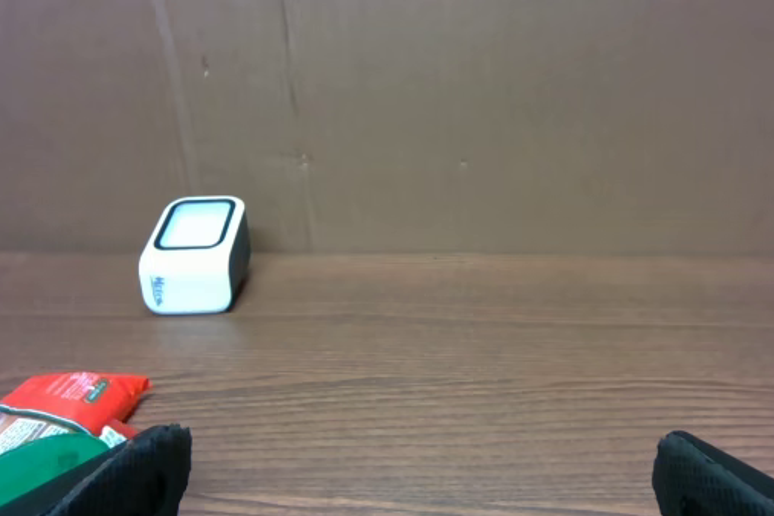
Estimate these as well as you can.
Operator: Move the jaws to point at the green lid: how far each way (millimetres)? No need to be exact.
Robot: 175 left, 101 down
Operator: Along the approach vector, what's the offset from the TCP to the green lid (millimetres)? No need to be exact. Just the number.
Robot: 97
